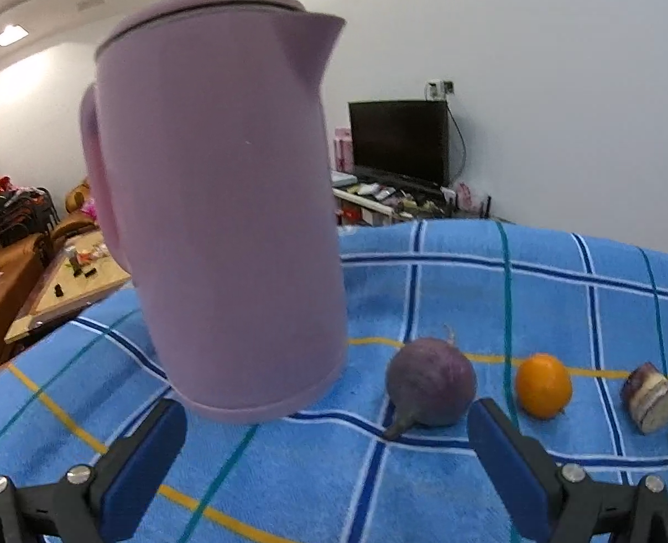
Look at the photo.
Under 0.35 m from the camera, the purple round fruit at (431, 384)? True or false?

True.

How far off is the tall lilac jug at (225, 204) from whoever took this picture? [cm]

14.0 cm or so.

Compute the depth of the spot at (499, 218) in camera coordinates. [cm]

Depth: 148.1 cm.

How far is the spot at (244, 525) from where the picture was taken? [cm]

Depth: 12.1 cm.

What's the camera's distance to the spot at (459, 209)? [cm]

I'd estimate 144.4 cm.

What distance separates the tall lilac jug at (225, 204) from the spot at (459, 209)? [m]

1.463 m

